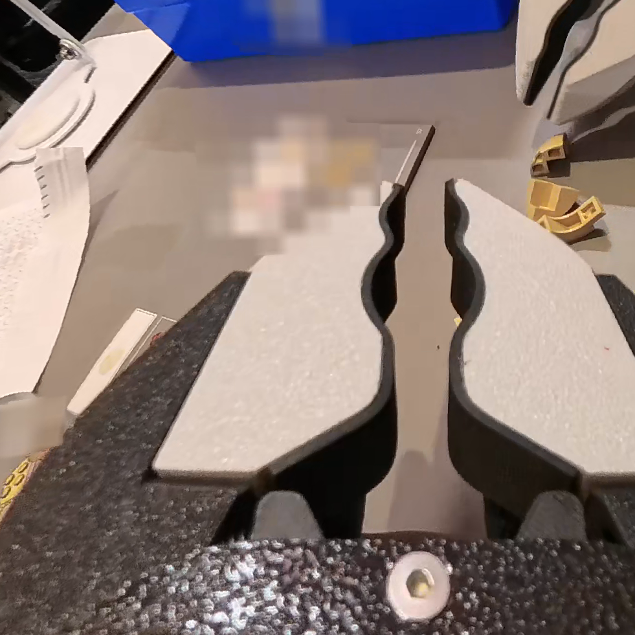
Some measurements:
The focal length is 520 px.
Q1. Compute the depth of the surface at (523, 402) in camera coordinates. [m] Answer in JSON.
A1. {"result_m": 0.069}

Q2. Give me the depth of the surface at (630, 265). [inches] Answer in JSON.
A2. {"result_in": 6.4}

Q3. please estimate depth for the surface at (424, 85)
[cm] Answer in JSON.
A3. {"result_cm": 25.9}

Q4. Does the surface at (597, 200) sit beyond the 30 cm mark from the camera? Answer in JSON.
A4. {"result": false}

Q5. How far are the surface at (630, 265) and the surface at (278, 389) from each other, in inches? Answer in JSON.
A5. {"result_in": 5.7}

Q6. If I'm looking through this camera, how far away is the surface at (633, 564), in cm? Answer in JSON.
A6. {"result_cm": 5.0}

